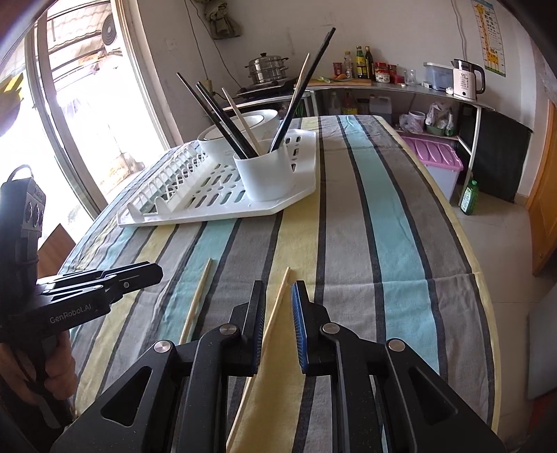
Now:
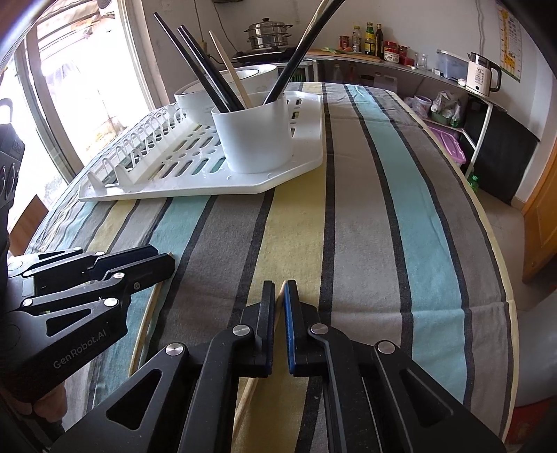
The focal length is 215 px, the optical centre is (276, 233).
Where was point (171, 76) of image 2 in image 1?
[182, 115]
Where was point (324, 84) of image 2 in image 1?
[320, 118]
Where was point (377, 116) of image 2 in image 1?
[363, 144]
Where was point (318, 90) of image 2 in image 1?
[314, 125]
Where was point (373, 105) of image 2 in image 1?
[360, 134]
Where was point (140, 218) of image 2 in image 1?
[182, 237]
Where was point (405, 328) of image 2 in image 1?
[377, 292]
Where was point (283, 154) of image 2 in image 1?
[287, 185]
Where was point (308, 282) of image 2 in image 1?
[308, 267]
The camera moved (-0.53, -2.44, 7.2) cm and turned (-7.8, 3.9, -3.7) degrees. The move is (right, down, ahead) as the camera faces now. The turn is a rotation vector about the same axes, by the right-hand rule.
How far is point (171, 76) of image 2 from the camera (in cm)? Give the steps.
Same point in image 1: (182, 115)
Lens distortion: too large to triangulate
Estimated depth ≈ 88.1 cm
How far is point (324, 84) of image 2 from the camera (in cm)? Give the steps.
Same point in image 1: (320, 118)
Lens distortion: too large to triangulate
Estimated depth ≈ 40.9 cm
